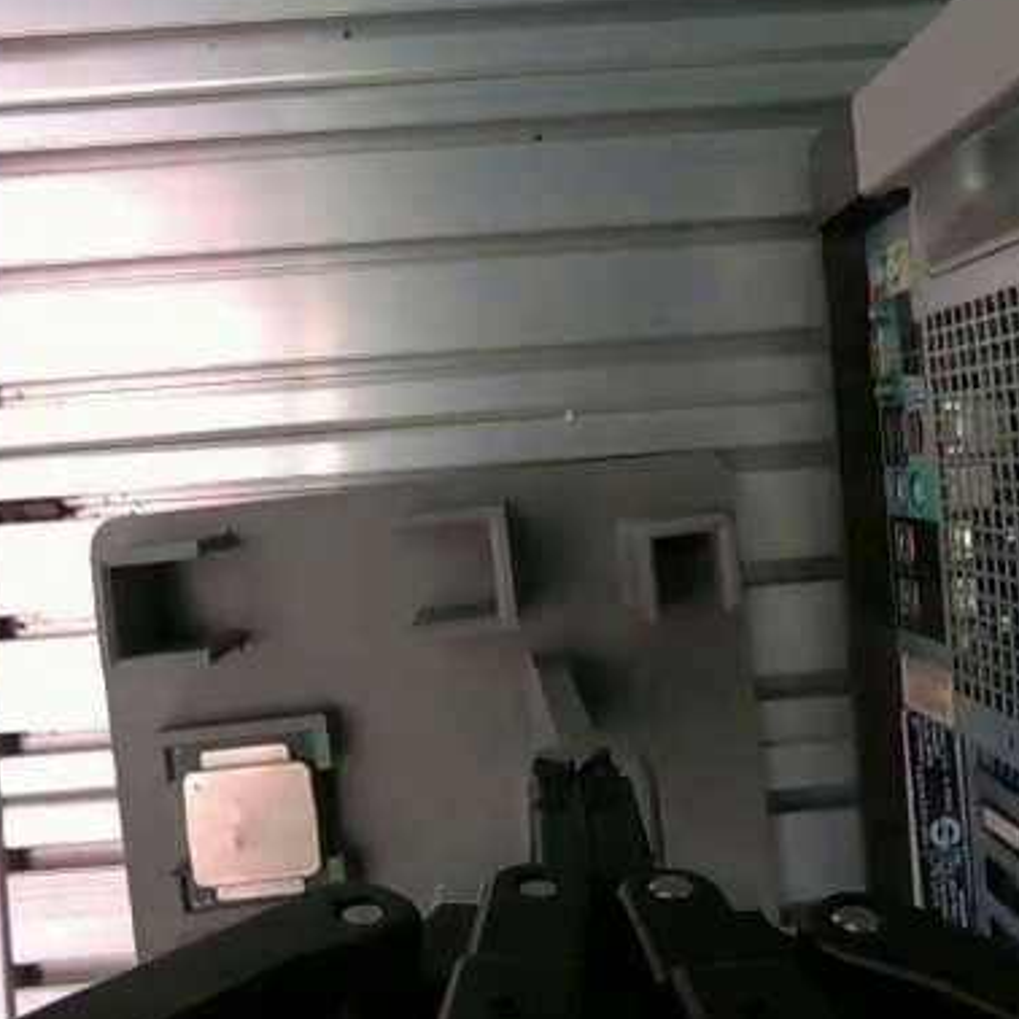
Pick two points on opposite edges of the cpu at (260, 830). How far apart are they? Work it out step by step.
Actual size ≈ 4.4 cm
Edge pixels: (186, 839), (320, 823)
Size in pixels = sqrt((320 - 186)^2 + (839 - 823)^2) = 135 px
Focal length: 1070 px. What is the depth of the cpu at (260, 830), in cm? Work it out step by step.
Distance from the camera = focal length * actual size / size in pixels = 1070 * 4.4 / 135 = 34.9 cm
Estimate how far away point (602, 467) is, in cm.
36.3
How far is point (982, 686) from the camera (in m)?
0.291
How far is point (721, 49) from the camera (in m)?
0.370
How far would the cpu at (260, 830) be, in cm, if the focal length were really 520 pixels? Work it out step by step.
Distance from the camera = focal length * actual size / size in pixels = 520 * 4.4 / 135 = 16.9 cm
